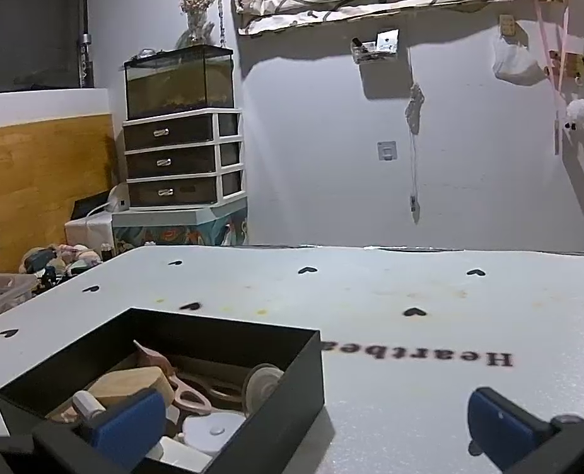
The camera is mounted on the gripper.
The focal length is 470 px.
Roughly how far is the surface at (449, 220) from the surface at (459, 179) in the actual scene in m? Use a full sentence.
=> In the real scene, the surface at (449, 220) and the surface at (459, 179) are separated by 0.13 m, point to point.
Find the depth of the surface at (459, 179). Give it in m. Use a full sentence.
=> Relative to the camera, the surface at (459, 179) sits at a depth of 1.31 m.
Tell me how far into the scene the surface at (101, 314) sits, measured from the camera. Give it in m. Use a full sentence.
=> The camera sees the surface at (101, 314) at a depth of 0.61 m.
